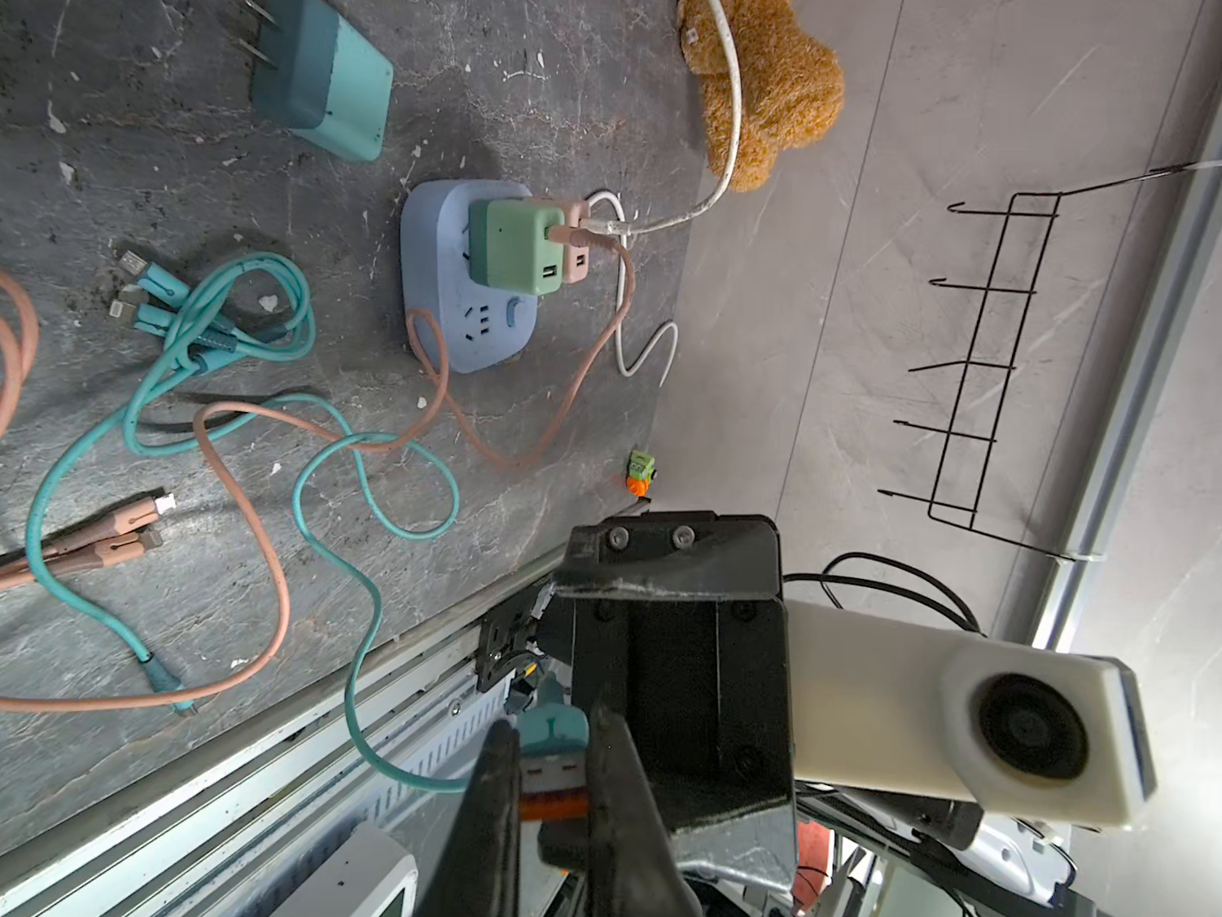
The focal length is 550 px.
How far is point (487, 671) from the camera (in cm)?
47.2
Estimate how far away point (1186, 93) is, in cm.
51.6
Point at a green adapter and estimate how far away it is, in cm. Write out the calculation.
Pixel: (512, 256)
Edge pixels: (469, 244), (563, 248)
Size in pixels = √((563 - 469)² + (248 - 244)²) = 94 px
True size ≈ 5.0 cm
Depth = focal length × true size / size in pixels = 550 × 5.0 / 94 = 29.3 cm
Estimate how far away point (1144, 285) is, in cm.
54.0
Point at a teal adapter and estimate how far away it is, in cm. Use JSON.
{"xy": [322, 81], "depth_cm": 20.6}
